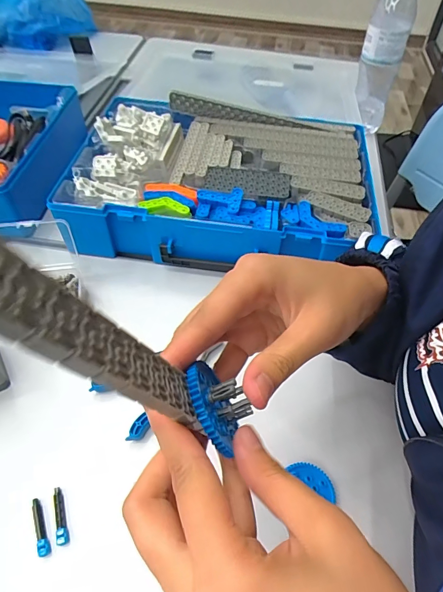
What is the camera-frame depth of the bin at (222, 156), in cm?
48.3
